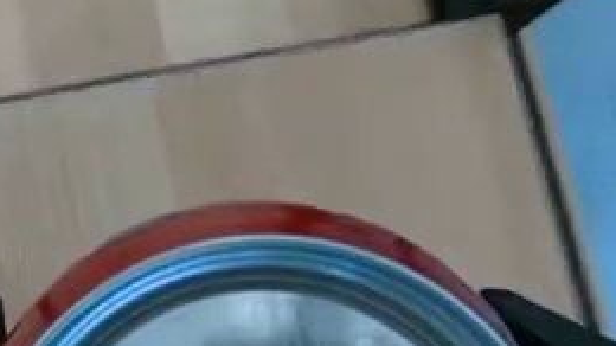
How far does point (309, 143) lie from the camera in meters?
0.228

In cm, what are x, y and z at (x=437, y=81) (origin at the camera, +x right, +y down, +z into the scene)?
(3.7, -2.7, 24.2)

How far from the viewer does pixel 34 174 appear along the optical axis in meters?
0.205

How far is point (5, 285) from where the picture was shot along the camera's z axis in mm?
197

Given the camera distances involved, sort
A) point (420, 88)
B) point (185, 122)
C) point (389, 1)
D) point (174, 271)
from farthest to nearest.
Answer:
point (389, 1) > point (420, 88) > point (185, 122) > point (174, 271)

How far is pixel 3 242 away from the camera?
0.199 m

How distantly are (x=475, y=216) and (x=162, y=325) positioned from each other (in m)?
0.178

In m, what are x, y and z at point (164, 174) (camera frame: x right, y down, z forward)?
(-0.041, 0.000, 0.215)

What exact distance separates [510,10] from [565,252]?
0.073 meters

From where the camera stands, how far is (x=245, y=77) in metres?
0.228

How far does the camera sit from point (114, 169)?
0.694 feet

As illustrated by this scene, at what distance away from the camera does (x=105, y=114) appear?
0.704 feet

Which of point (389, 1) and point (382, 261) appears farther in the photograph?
point (389, 1)

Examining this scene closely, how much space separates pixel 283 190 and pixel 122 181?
0.046 m

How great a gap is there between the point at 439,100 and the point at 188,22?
3.63 inches

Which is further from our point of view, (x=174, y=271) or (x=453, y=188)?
(x=453, y=188)

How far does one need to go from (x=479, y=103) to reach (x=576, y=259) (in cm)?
5.4

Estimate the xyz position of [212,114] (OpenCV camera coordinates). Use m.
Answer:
(-0.028, -0.017, 0.223)

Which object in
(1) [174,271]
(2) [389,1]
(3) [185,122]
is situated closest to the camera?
(1) [174,271]

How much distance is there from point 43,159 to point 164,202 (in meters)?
0.036

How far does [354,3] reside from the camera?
0.290 m

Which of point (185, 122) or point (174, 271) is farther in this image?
point (185, 122)

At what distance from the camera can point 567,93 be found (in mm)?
865
